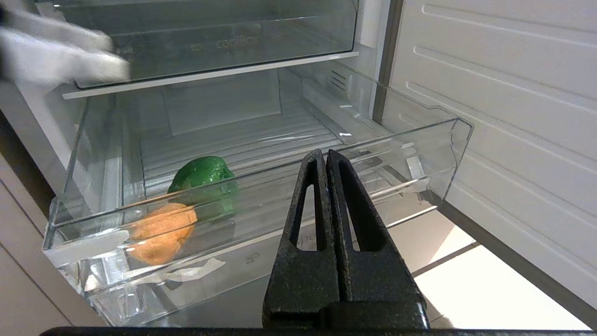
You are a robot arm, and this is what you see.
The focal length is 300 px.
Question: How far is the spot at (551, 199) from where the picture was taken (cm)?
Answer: 31.3cm.

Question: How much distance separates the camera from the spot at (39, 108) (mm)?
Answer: 340mm.

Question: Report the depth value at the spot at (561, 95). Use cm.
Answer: 28.3cm.

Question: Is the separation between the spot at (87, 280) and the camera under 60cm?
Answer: Yes.

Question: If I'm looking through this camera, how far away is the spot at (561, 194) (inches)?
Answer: 12.0in.

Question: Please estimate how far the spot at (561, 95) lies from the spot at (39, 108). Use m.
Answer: 0.552m.

